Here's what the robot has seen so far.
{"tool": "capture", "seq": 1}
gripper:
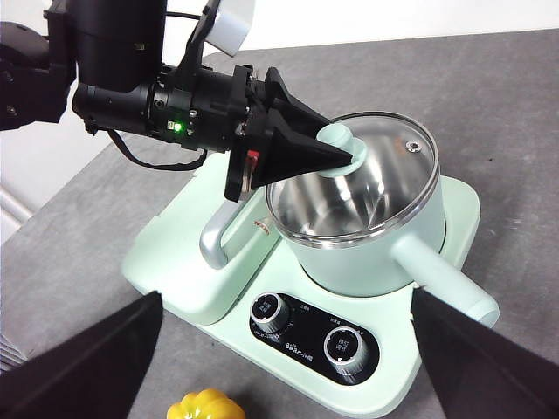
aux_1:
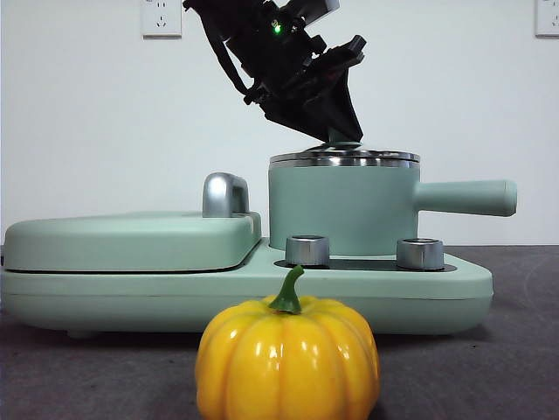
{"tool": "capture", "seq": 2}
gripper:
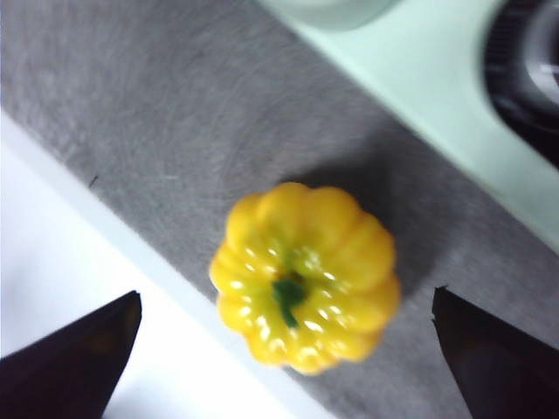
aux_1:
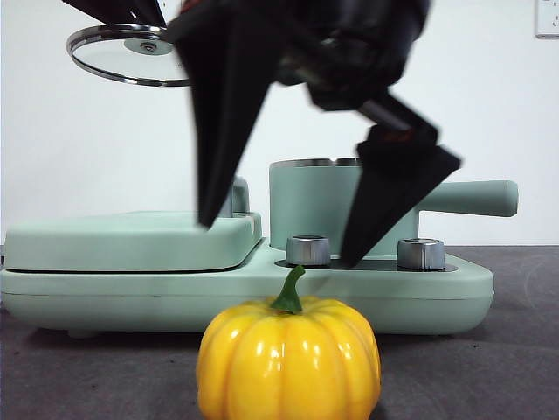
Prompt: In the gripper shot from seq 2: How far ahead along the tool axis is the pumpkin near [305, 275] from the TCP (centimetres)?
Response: 2.9

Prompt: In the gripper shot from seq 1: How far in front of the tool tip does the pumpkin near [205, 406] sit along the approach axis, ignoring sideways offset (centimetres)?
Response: 16.3

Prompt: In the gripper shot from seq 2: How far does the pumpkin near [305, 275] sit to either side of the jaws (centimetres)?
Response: 0.6 right

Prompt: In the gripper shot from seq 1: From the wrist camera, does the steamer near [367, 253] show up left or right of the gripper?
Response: right

